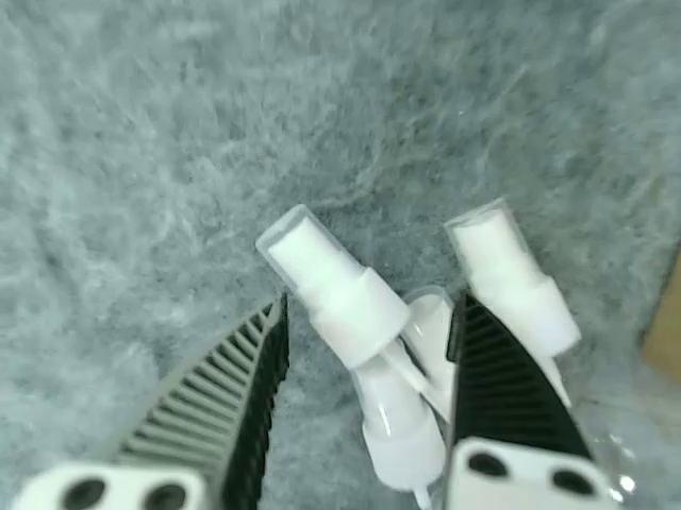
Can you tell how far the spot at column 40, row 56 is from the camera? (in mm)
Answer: The camera is 113 mm from the spot at column 40, row 56.
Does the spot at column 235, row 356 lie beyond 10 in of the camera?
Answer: no
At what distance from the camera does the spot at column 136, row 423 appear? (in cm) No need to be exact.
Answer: 9 cm from the camera.
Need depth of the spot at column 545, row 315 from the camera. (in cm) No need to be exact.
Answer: Roughly 13 cm.
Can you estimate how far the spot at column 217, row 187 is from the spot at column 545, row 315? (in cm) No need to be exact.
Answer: Around 9 cm, point to point.
